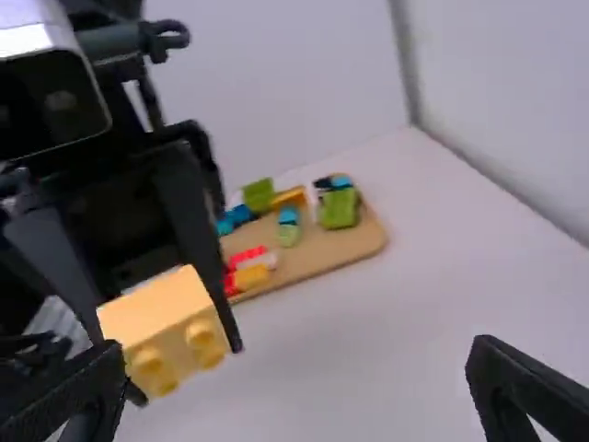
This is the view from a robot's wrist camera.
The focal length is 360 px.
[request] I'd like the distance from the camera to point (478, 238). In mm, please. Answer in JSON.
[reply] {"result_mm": 476}
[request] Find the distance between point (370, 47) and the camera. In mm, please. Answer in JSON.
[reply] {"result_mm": 730}
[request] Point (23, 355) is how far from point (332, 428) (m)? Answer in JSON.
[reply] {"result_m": 0.443}
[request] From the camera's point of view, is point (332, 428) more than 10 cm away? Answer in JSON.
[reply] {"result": true}
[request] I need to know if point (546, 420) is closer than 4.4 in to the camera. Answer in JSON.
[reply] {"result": true}
